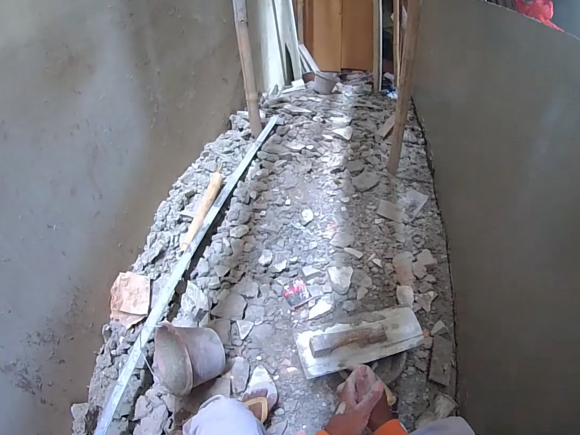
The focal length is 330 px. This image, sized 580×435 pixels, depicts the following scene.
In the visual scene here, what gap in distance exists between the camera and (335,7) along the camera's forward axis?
11.171ft

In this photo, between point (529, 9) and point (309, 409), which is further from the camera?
point (529, 9)

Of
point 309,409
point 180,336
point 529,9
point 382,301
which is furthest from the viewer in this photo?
point 529,9

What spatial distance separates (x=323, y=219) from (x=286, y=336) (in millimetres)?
593

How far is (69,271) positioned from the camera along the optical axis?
85.0cm

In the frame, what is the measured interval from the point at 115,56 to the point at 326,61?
3.12m

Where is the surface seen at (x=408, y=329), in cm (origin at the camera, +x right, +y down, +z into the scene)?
(37.1, 34.9, 93.2)

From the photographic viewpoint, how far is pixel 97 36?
2.663ft

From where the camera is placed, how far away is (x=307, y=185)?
5.295 ft

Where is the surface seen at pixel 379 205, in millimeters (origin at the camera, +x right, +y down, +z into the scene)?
(440, -62, 1560)

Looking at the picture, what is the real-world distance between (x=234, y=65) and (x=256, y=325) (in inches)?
64.67

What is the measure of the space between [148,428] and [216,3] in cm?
202.2

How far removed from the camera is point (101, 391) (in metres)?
0.88

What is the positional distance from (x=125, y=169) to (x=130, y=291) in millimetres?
452

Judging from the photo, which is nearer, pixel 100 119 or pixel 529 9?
pixel 100 119

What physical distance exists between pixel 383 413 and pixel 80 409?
37.56 inches

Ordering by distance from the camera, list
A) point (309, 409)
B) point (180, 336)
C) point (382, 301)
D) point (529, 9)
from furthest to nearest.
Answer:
point (529, 9), point (382, 301), point (309, 409), point (180, 336)

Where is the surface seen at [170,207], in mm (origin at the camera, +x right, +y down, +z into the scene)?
(-531, -48, 1385)

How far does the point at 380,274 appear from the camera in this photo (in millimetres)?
1269

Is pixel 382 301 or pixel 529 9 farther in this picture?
pixel 529 9

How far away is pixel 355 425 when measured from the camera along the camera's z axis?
0.39 metres

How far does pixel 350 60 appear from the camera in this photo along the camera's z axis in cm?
368.3

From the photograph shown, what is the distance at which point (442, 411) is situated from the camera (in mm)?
814
